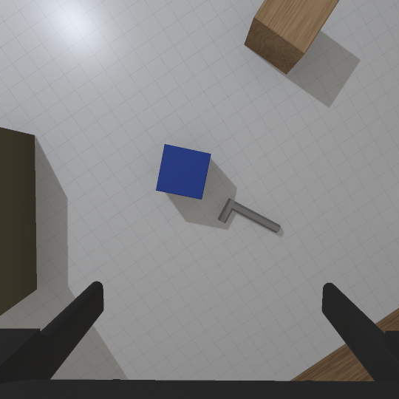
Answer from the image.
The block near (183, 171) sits 0.23 meters from the camera.
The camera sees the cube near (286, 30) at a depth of 0.21 meters.
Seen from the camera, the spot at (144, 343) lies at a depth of 0.28 meters.
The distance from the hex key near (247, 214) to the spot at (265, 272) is 0.06 meters.
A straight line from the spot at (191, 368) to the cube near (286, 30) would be 0.31 meters long.
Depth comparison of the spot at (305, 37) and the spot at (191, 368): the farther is the spot at (191, 368).
